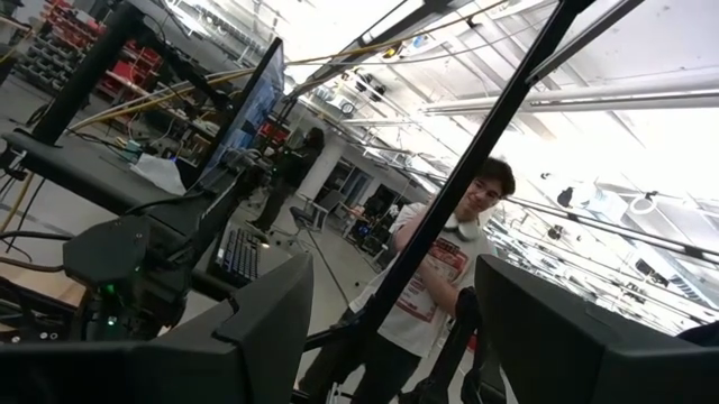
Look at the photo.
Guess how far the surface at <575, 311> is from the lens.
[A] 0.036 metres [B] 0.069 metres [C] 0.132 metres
[B]
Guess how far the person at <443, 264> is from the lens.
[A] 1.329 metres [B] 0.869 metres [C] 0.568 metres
[A]
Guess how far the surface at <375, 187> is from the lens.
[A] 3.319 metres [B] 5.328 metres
[B]
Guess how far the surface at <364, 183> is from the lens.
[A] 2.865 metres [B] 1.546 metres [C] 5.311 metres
[C]
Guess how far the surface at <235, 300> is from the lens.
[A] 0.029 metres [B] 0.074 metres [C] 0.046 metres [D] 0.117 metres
[B]
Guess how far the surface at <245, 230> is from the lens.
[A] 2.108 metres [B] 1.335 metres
[B]
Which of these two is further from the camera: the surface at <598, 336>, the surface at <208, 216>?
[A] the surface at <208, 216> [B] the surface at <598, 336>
[A]
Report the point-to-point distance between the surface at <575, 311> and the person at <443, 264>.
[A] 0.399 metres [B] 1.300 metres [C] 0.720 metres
[B]
